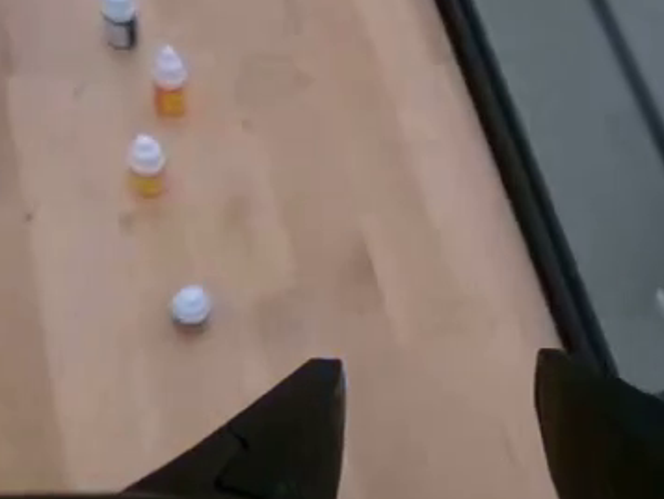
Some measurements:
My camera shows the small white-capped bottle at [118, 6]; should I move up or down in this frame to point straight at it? Up
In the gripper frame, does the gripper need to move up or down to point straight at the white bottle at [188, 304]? Down
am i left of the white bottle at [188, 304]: Nope
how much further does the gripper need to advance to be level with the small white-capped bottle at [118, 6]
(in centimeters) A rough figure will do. 29 centimetres
